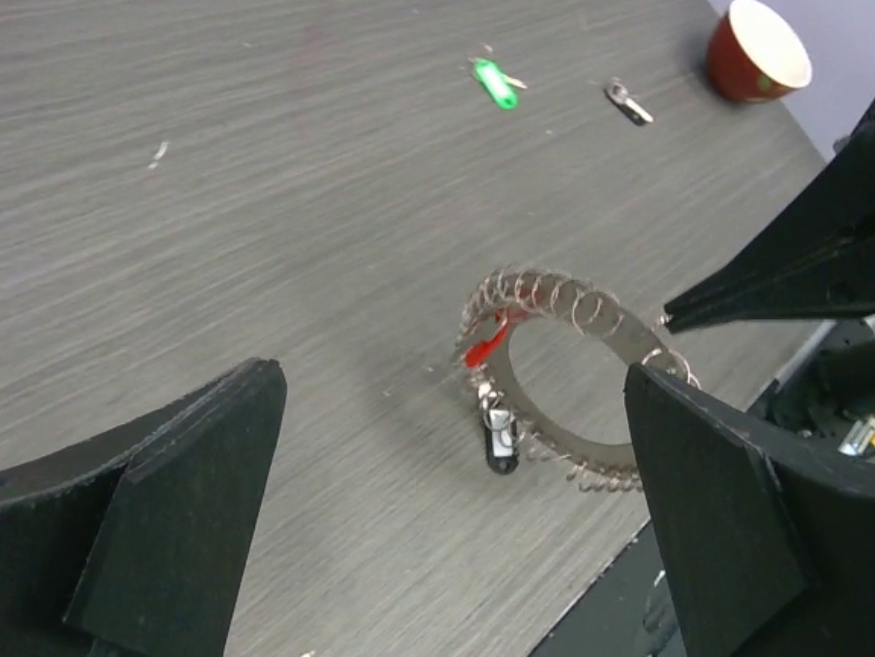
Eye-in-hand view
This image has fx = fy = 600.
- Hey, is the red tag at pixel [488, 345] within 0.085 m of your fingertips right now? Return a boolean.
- False
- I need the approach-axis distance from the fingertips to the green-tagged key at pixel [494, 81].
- 38.5 cm.
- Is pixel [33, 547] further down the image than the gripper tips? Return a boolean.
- True.
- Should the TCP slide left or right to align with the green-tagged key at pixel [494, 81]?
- Right.
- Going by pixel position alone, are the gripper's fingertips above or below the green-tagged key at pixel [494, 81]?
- Below.
